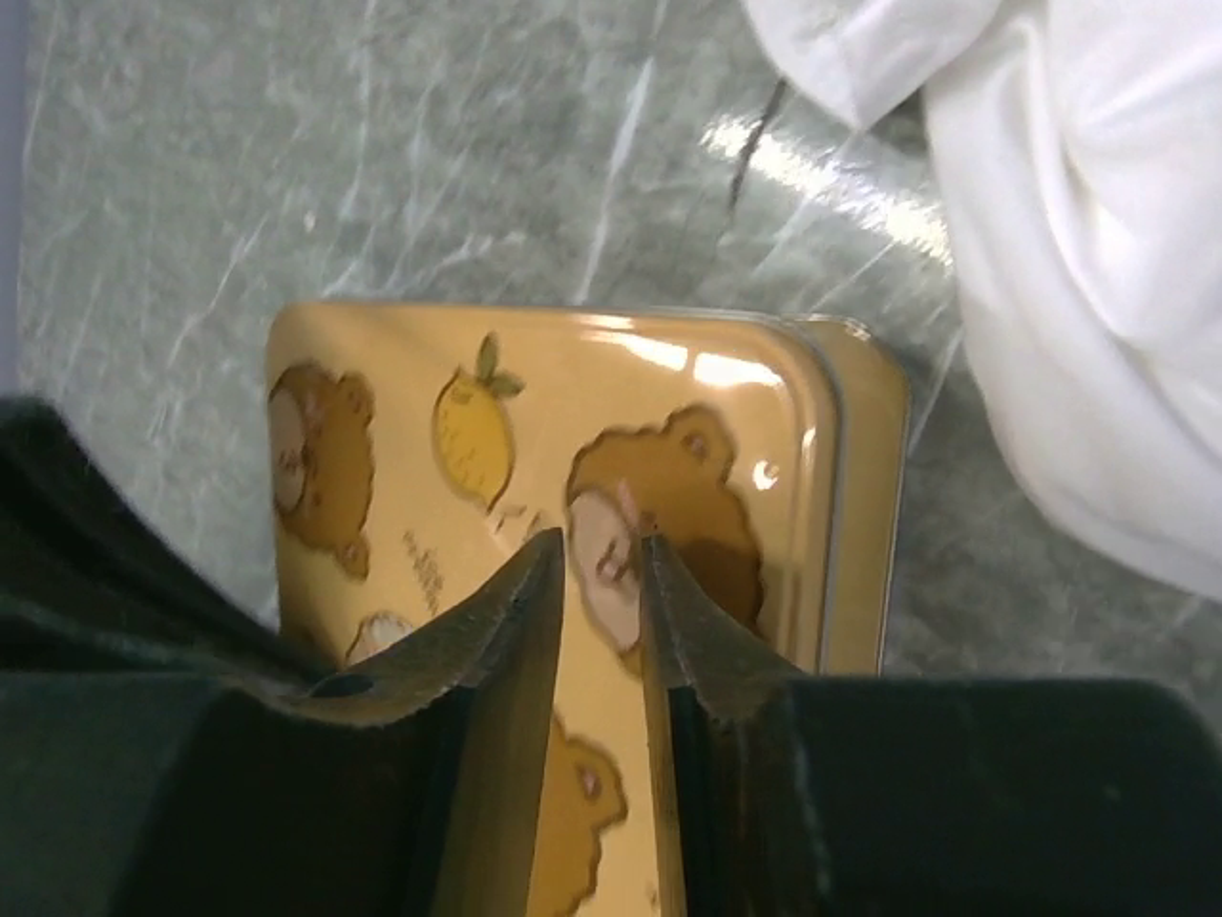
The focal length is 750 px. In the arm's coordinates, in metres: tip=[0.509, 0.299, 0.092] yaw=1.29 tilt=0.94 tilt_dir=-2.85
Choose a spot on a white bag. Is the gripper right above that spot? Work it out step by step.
White bag: pixel (1075, 109)
Where the gripper would land: (632, 537)
Error right in the image ≈ 0.073 m
Error up in the image ≈ 0.080 m
Image right, in the arm's axes = (cos(yaw), sin(yaw)) = (cos(1.29), sin(1.29)) = (0.277, 0.961)
Image up, in the arm's axes = (-sin(yaw), cos(yaw)) = (-0.961, 0.277)
Move = error right × image right + error up × image up = 0.073 × (0.277, 0.961) + 0.080 × (-0.961, 0.277) = (-0.057, 0.092) m
Target = tip + move = (0.509, 0.299) + (-0.057, 0.092) = (0.452, 0.391) m
Distance to move = √((-0.057)² + 0.092²) = 0.108 m
Lined up (within 0.02 m)? 0.108 ≥ 0.02, so no
